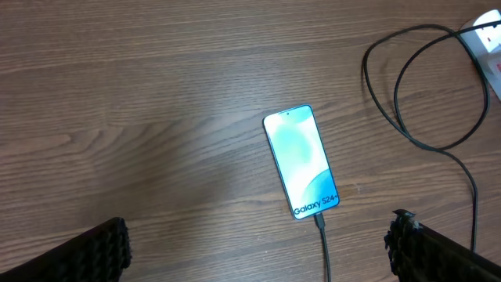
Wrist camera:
| fingertip plane to the phone at x=291, y=128 | 26.9 cm. |
| the phone at x=291, y=128 L/R | Right. |
